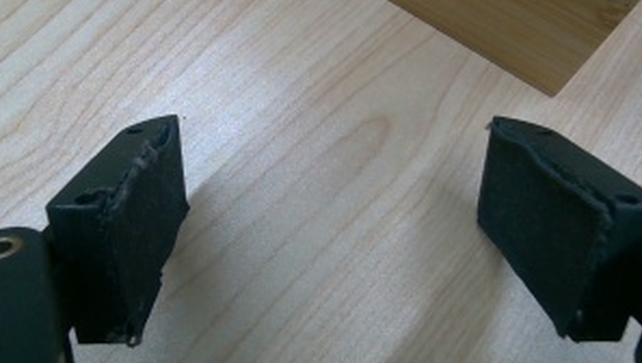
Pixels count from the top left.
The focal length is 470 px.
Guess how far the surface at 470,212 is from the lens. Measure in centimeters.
10.7
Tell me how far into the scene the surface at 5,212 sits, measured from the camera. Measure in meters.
0.101
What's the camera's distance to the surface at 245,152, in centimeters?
11.0
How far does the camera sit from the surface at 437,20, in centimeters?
12.4
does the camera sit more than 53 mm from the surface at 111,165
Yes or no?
Yes.
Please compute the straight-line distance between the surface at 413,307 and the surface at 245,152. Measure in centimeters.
5.1
